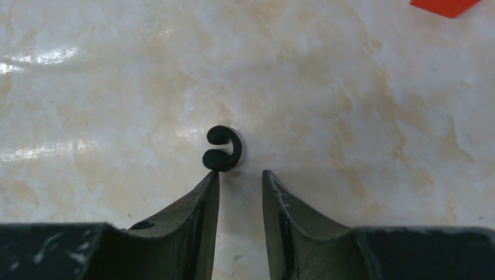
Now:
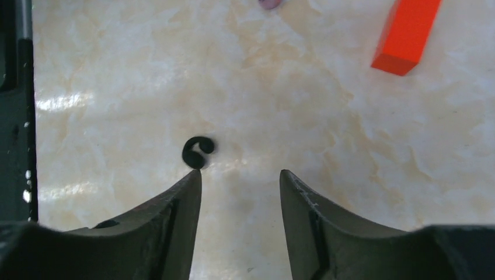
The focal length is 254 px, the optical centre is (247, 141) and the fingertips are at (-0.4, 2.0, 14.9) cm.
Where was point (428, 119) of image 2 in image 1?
[482, 79]
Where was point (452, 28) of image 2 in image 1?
out of view
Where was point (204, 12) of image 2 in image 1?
out of view
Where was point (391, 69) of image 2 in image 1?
[439, 8]
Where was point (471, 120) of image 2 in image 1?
out of view
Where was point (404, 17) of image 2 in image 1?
out of view
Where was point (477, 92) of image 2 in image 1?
out of view
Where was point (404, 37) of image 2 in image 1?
out of view
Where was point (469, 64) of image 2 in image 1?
out of view
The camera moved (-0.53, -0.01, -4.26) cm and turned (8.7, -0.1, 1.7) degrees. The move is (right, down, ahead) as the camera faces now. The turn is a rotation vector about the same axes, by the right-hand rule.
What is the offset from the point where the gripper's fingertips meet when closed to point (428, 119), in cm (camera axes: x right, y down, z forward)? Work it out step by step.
Match in image 1: (482, 79)
Lens distortion: small
Without the rotation = (482, 79) rotated by (-8.7, 0.1, -1.7) degrees = (475, 112)
Parallax in x = 475 - 428 = 47 px
Pixels from centre = 475 - 247 = 228 px
Depth = (focal length * move right - pixels from centre * move ahead) / parallax = (254 * (-0.53) - 228 * (-4.26)) / 47 = (-134.62 - (-971.28)) / 47 = 836.66 / 47 = 17.8 cm
Right of the camera: about 12.9 cm
Down from the camera: about -1.6 cm
Offset = (right, down, depth) - fingertips = (12.9, -1.6, 17.8) - (-0.4, 2.0, 14.9) = (13.3, -3.6, 2.9) cm
Between the fingers? no
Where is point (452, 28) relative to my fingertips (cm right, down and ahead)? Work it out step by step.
Match in image 1: out of view, so can't triangulate
Depth: about 18.5 cm
Right of the camera: about 15.2 cm
Down from the camera: about -8.4 cm
Offset = (right, down, depth) - fingertips = (15.2, -8.4, 18.5) - (-0.4, 2.0, 14.9) = (15.6, -10.4, 3.6) cm
Between the fingers? no
